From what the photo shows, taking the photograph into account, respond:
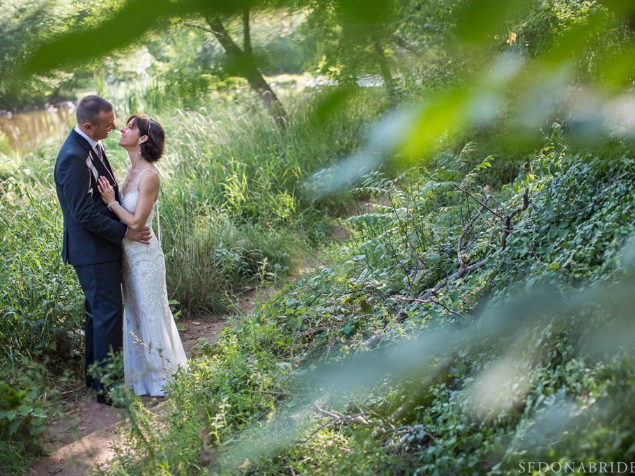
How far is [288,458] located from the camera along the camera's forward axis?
2.90 meters

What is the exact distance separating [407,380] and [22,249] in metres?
4.01

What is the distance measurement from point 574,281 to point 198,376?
2233 millimetres

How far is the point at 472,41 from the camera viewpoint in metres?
1.00

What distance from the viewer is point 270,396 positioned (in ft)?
11.3

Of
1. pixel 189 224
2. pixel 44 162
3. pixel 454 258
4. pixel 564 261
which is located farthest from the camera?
pixel 44 162

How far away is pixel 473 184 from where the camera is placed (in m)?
5.42

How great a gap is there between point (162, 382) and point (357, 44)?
383cm

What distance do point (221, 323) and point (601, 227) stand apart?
3.32 meters

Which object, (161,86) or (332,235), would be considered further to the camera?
(332,235)

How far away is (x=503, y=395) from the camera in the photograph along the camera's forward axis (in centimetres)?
246

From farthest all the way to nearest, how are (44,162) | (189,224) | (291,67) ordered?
(44,162) > (189,224) > (291,67)

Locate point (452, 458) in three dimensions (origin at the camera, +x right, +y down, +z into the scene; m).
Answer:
(0.55, 0.90, 2.48)

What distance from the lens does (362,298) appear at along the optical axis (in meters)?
4.05

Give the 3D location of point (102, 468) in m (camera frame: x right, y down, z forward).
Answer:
(-1.16, 1.25, 3.32)

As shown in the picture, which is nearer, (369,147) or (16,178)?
(369,147)

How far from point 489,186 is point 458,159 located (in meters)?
3.02

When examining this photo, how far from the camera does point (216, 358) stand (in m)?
4.04

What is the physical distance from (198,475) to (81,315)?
222 centimetres

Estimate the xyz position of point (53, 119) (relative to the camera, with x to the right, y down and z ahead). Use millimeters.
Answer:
(-5880, -2639, 13684)

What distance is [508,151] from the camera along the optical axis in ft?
5.12

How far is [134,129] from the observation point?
426 centimetres

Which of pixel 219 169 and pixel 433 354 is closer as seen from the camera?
pixel 433 354
